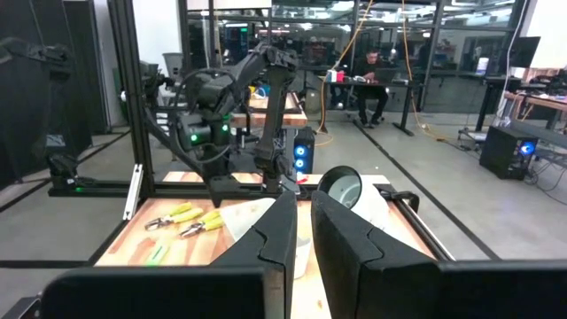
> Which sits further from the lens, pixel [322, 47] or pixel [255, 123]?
Of pixel [255, 123] and pixel [322, 47], the one sitting further away is pixel [322, 47].
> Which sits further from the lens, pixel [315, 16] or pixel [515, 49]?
Of pixel [515, 49] and pixel [315, 16], the one sitting further away is pixel [315, 16].
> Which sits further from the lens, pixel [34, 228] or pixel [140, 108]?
Of pixel [140, 108] and pixel [34, 228], the one sitting further away is pixel [34, 228].
